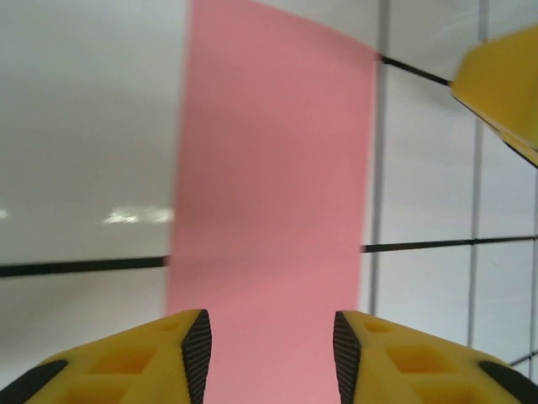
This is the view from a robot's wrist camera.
Prompt: Needed: the hand-frame displacement taking the fingertips to the paper near (269,168). Report lengths in inches.
Response: Head 0.0 inches to the left, 0.9 inches up and 2.5 inches forward.

